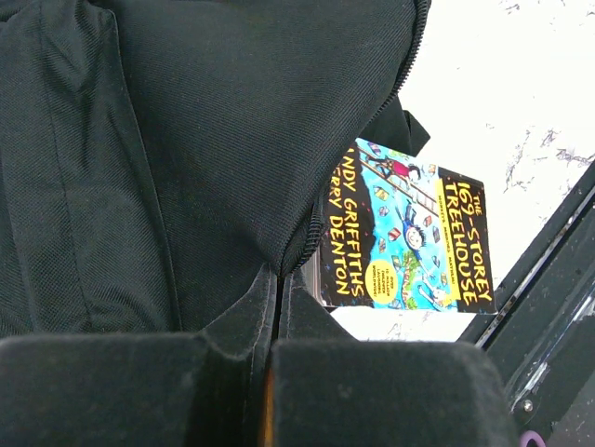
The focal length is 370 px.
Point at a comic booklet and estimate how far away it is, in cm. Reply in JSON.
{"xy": [403, 244], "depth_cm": 29.1}
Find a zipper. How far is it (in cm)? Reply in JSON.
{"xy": [312, 228], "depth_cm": 14.4}
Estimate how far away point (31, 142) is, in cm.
23.5
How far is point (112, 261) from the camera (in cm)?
23.7
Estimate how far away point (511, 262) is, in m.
0.39
